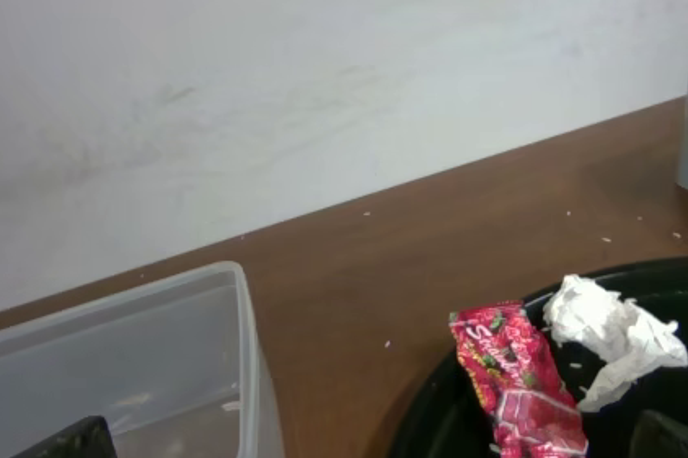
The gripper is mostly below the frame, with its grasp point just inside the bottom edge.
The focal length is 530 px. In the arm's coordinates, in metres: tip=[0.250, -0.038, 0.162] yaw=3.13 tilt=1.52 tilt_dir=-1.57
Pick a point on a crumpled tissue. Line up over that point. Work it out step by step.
Crumpled tissue: at (612, 334)
Spot straight below the gripper: below the picture
Offset right in the picture ≈ 0.111 m
Offset up in the picture ≈ 0.186 m
Picture right, in the arm's axes = (cos(yaw), sin(yaw)) = (cos(3.13), sin(3.13)) = (-1.000, 0.012)
Picture up, in the arm's axes = (-sin(yaw), cos(yaw)) = (-0.012, -1.000)
Move = offset right · picture right + offset up · picture up = 0.111 · (-1.000, 0.012) + 0.186 · (-0.012, -1.000) = (-0.113, -0.185) m
Goal = tip + move = (0.250, -0.038) + (-0.113, -0.185) = (0.137, -0.223) m
Distance to move = √((-0.113)² + (-0.185)²) = 0.217 m
Lined up to begin with (within 0.02 m)? 0.217 ≥ 0.02, so no
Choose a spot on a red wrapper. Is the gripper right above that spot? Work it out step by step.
Red wrapper: at (520, 388)
Spot straight below the gripper: below the picture
Offset right in the picture ≈ 0.051 m
Offset up in the picture ≈ 0.165 m
Picture right, in the arm's axes = (cos(yaw), sin(yaw)) = (cos(3.13), sin(3.13)) = (-1.000, 0.012)
Picture up, in the arm's axes = (-sin(yaw), cos(yaw)) = (-0.012, -1.000)
Move = offset right · picture right + offset up · picture up = 0.051 · (-1.000, 0.012) + 0.165 · (-0.012, -1.000) = (-0.053, -0.164) m
Goal = tip + move = (0.250, -0.038) + (-0.053, -0.164) = (0.197, -0.202) m
Distance to move = √((-0.053)² + (-0.164)²) = 0.172 m
Lined up (within 0.02 m)? 0.172 ≥ 0.02, so no
